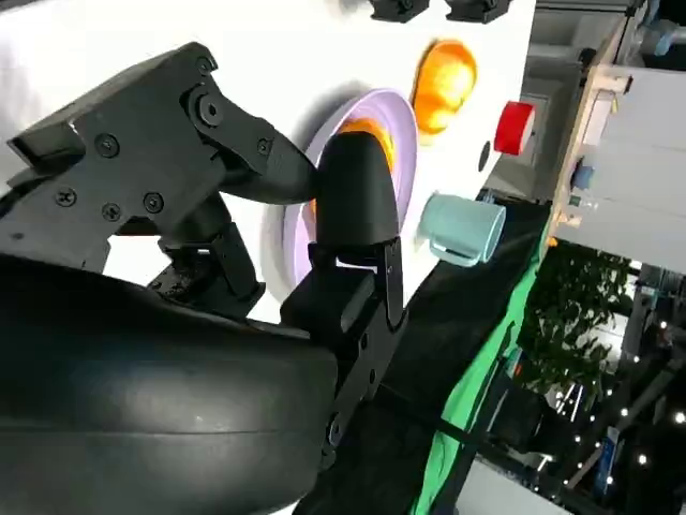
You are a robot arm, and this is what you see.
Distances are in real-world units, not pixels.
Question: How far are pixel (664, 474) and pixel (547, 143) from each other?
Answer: 394.4 cm

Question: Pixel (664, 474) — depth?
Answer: 402.3 cm

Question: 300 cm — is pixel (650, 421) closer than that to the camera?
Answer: nope

